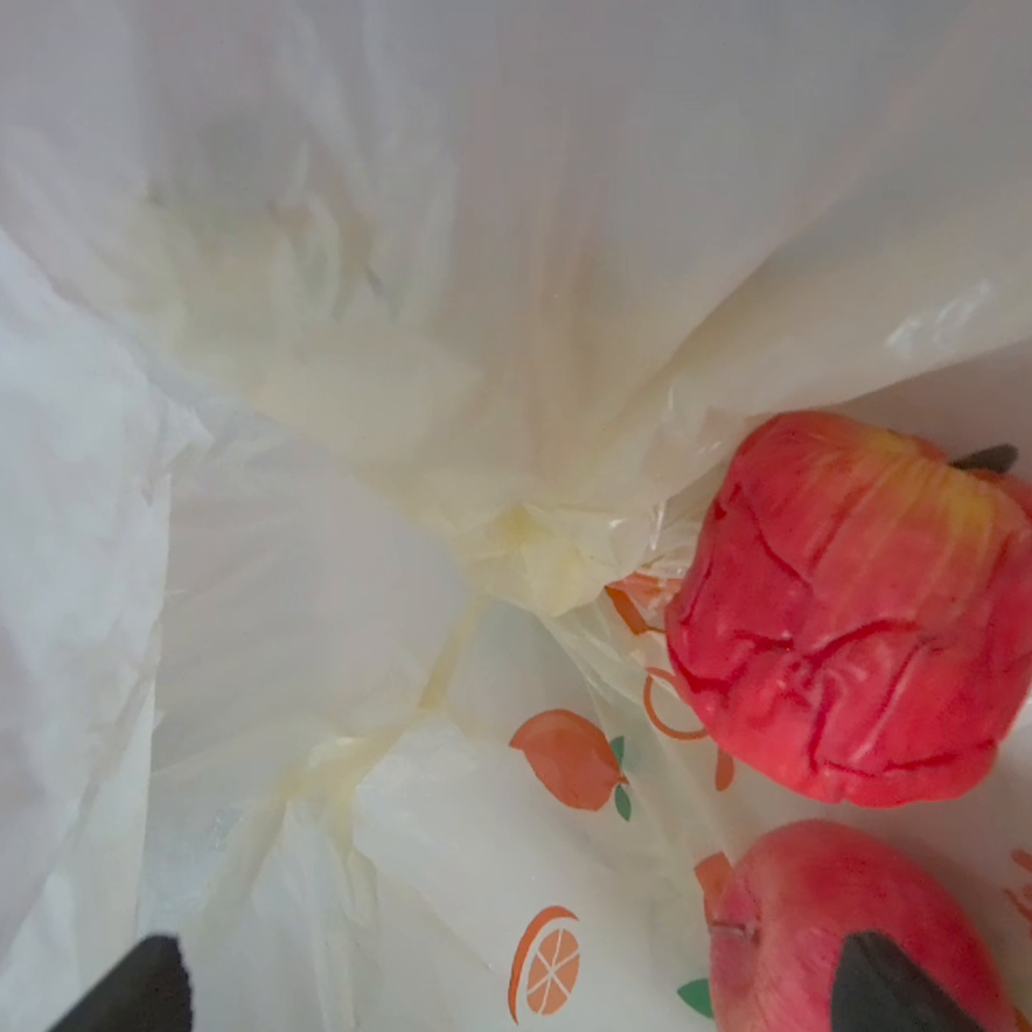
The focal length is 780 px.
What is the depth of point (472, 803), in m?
0.30
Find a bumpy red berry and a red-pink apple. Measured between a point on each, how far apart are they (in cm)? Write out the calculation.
Bumpy red berry: pixel (867, 613), depth ≈ 12.9 cm
Red-pink apple: pixel (782, 954), depth ≈ 16.5 cm
Gap across the image ≈ 7.0 cm
Depth gap = 16.5 - 12.9 = 3.6 cm
Distance = √(gap across the image² + depth gap²) = √(7.0² + 3.6²) = 7.9 cm
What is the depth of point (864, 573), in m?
0.13
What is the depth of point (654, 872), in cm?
27.4
